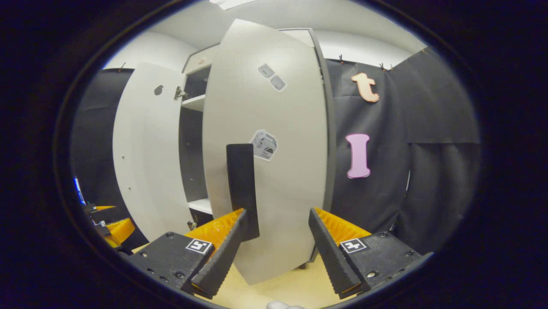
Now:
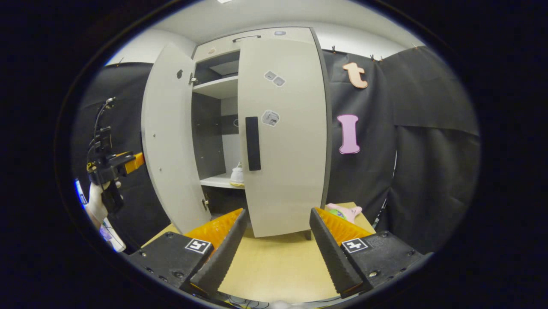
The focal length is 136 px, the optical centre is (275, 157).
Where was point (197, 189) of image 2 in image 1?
[184, 211]
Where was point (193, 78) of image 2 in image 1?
[182, 92]
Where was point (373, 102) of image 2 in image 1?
[385, 118]
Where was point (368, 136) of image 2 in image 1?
[379, 157]
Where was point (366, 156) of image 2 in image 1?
[377, 178]
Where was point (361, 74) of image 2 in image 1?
[371, 85]
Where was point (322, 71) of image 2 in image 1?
[322, 78]
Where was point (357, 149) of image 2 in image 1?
[367, 173]
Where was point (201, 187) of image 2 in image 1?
[189, 210]
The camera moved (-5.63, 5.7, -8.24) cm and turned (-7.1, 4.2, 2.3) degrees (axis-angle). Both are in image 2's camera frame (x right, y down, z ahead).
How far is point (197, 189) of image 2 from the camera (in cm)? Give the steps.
Same point in image 1: (184, 211)
Lens distortion: too large to triangulate
Depth by eye ≈ 48.9 cm
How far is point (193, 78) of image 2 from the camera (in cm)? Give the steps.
Same point in image 1: (182, 92)
Lens distortion: too large to triangulate
Depth by eye ≈ 39.1 cm
